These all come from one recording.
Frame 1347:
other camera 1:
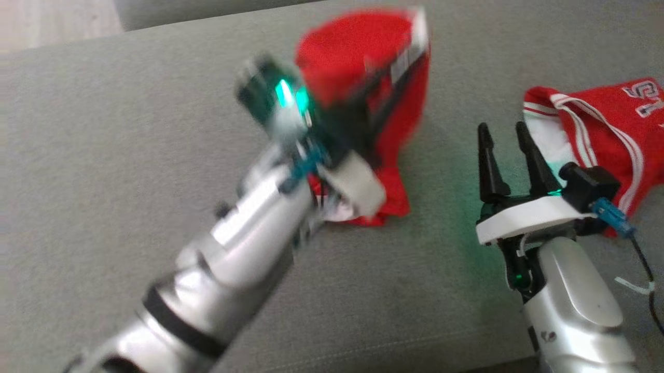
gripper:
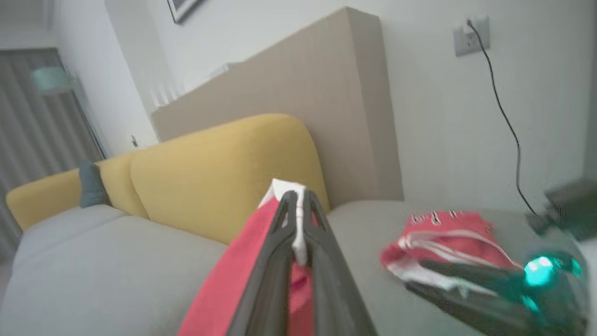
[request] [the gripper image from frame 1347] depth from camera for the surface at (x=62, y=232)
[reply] Depth: 120.7 centimeters.
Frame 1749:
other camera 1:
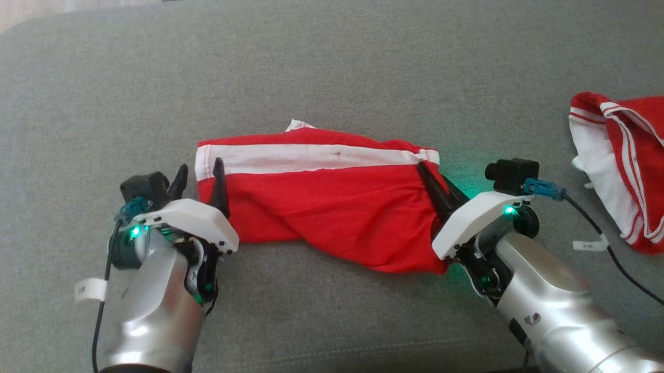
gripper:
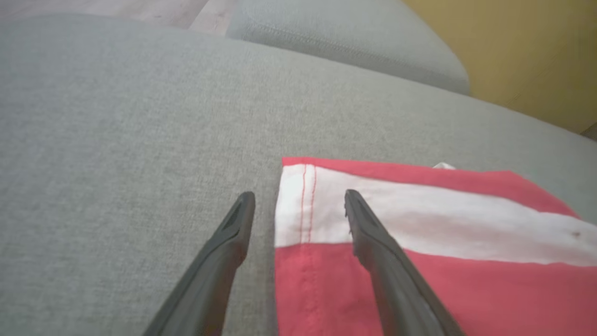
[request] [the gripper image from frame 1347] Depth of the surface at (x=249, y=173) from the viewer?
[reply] That's 58.7 centimeters.
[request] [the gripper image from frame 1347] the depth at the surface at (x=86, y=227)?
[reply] Depth: 119.8 centimeters.
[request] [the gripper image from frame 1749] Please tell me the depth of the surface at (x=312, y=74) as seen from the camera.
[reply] It's roughly 23.1 centimeters from the lens.
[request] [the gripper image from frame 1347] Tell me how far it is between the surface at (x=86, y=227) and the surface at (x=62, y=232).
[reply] Approximately 16.4 centimeters.
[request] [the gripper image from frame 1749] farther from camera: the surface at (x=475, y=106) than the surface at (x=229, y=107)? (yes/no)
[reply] yes
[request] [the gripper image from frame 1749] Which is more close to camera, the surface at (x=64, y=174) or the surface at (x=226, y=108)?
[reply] The surface at (x=64, y=174).
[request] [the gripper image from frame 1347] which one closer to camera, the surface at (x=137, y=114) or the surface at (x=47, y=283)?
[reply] The surface at (x=47, y=283).
